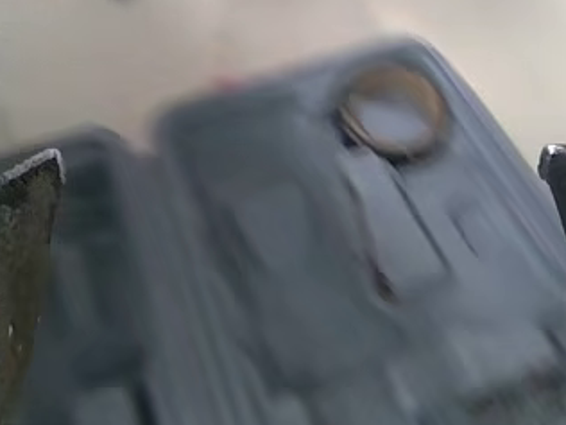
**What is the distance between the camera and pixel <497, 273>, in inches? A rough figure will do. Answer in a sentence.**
From where the picture was taken, pixel <497, 273> is about 9 in away.

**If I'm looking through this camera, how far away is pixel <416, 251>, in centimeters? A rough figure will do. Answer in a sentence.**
The estimated depth of pixel <416, 251> from the camera is 24 cm.

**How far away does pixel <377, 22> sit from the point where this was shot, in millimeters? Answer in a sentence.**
The depth of pixel <377, 22> is 311 mm.

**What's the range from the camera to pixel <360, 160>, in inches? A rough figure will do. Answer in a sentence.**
From the lens, pixel <360, 160> is about 10 in away.

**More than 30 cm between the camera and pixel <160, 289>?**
Nope.

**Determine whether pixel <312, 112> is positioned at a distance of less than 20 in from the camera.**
Yep.

